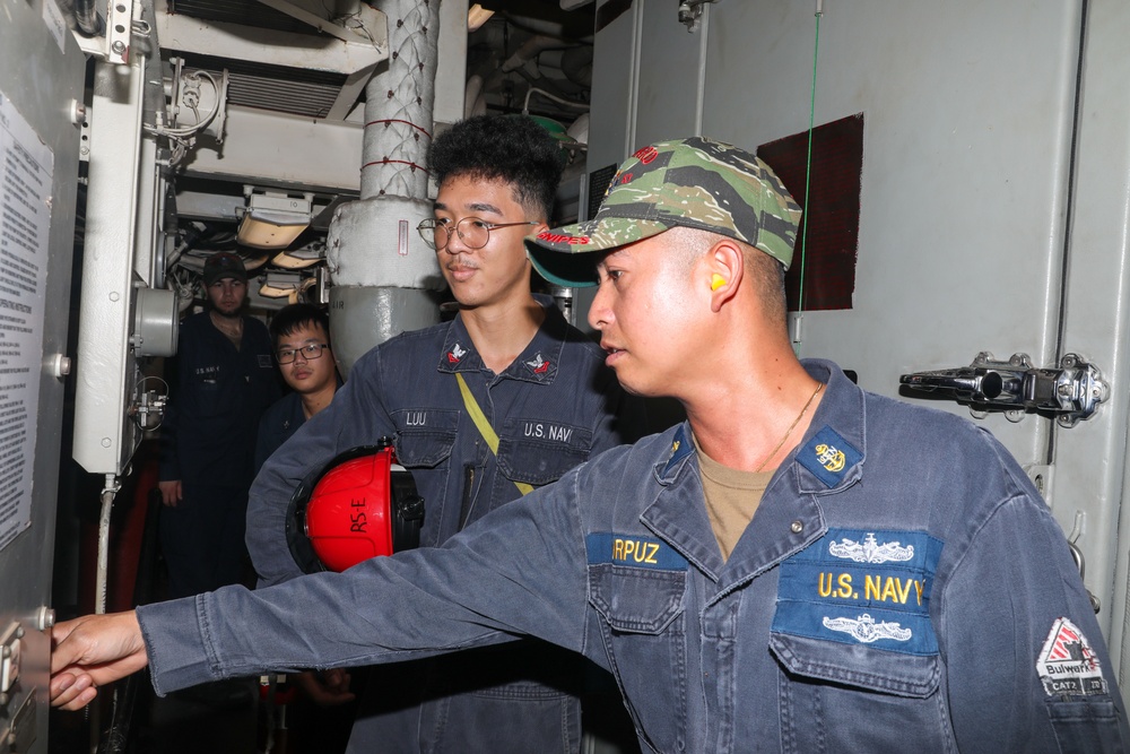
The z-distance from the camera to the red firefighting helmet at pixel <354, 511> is 1.52 m.
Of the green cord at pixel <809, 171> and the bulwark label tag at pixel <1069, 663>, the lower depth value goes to the bulwark label tag.
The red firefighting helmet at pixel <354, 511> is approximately 0.19 m in width.
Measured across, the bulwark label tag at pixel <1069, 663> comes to 0.07 m.
